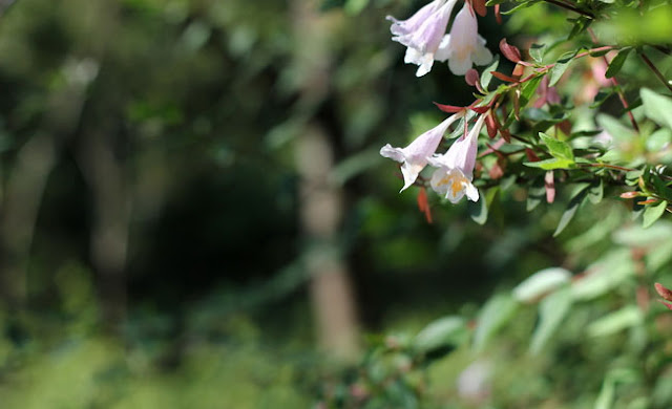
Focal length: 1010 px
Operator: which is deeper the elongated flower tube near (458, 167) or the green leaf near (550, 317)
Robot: the green leaf
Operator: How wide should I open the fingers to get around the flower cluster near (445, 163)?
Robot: approx. 0.021 metres
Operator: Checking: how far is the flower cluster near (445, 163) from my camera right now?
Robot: approx. 0.217 metres
